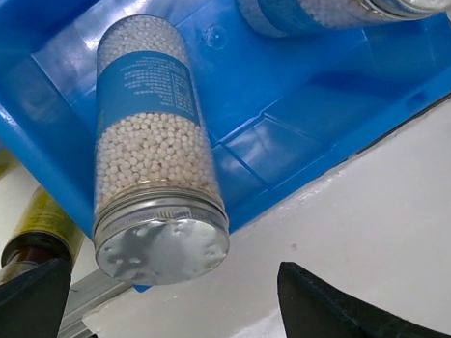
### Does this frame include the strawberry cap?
No.

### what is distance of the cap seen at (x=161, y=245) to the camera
15.6 centimetres.

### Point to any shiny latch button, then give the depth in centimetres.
I don't see any shiny latch button in this image.

